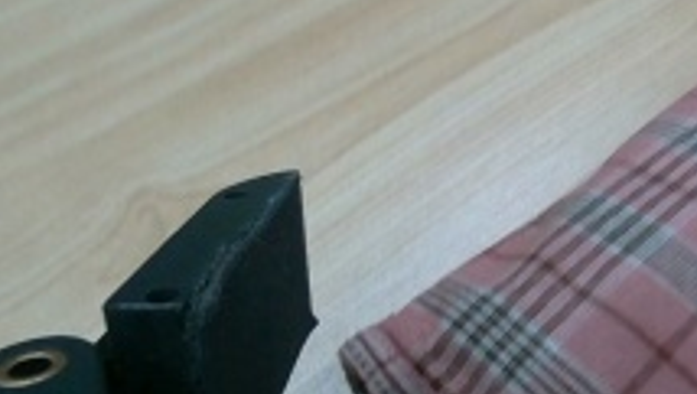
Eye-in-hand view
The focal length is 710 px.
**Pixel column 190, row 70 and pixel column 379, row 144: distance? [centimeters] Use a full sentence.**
Pixel column 379, row 144 lies at a distance from pixel column 190, row 70 of about 6.3 cm.

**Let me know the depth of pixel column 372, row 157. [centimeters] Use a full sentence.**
Relative to the camera, pixel column 372, row 157 sits at a depth of 18.1 cm.

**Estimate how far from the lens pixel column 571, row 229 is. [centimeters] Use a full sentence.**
From the lens, pixel column 571, row 229 is about 13.7 cm away.

